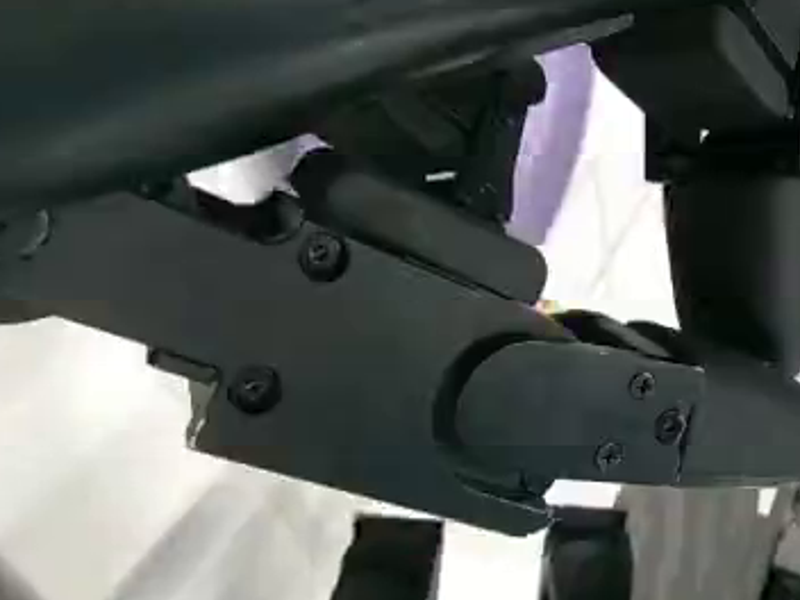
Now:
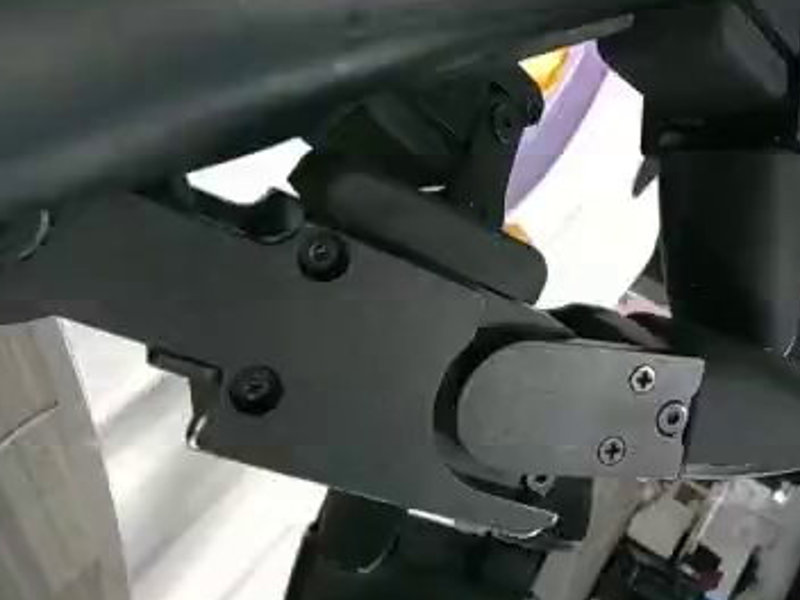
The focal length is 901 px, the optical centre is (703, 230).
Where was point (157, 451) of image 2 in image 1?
out of view
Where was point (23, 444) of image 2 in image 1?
out of view
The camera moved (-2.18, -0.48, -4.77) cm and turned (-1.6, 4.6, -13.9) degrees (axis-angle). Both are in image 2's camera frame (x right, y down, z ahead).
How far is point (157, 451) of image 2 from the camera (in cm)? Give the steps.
In image 1: out of view, so can't triangulate
Estimated depth ≈ 30.9 cm
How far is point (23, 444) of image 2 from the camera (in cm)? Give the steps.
In image 1: out of view, so can't triangulate
Estimated depth ≈ 114.9 cm
